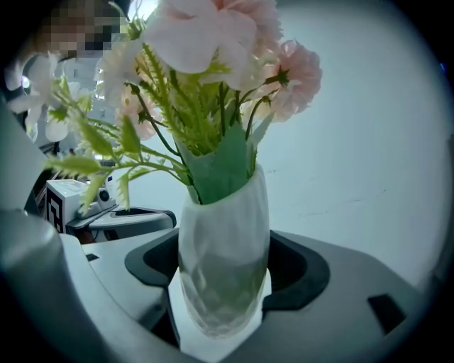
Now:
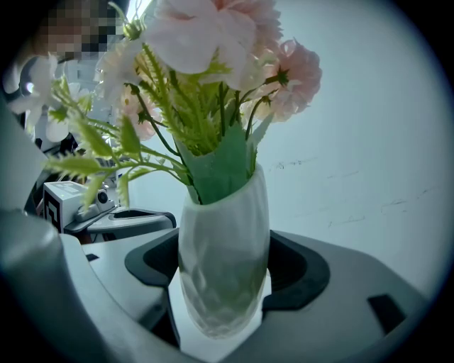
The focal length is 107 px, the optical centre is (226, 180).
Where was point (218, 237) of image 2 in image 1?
moved
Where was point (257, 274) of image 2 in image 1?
on the gripper
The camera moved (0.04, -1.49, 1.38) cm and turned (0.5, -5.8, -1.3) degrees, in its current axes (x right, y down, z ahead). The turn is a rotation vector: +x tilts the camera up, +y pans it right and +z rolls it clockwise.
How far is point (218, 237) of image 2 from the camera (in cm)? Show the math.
Same point in image 1: it moved, so can't triangulate
Depth ~ 5.1 cm
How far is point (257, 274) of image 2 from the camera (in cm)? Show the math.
Same point in image 1: it moves with the camera, so can't triangulate
Depth ~ 5.5 cm
